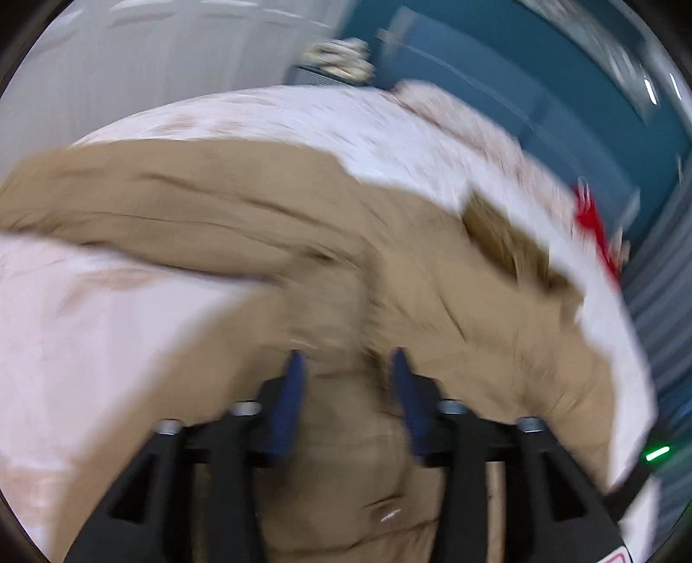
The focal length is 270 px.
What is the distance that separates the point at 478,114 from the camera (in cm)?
98.8

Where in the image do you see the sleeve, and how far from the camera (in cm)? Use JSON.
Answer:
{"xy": [172, 216], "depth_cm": 16.0}

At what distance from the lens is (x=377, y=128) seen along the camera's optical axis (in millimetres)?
555

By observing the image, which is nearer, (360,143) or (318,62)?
(360,143)

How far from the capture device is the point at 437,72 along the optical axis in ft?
3.370

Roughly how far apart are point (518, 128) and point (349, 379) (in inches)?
64.36

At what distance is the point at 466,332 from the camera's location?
19.6 cm

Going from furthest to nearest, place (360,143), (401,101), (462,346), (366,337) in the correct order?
(401,101), (360,143), (462,346), (366,337)

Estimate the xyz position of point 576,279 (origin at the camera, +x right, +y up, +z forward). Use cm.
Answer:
(68.6, 3.6, 58.5)

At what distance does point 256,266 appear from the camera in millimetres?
165

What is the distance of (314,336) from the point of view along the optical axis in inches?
5.68

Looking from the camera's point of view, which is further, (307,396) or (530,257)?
(530,257)

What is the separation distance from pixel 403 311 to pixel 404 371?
8.0 cm

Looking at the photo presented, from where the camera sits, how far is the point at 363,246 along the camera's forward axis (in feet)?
0.671

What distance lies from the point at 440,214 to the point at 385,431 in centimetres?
27.4

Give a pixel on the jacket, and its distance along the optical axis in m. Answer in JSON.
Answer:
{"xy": [454, 295], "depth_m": 0.218}

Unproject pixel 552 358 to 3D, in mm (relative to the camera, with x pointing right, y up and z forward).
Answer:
(234, -76, 233)

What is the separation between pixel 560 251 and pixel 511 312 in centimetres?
69.0

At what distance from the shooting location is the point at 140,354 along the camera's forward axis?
112 millimetres
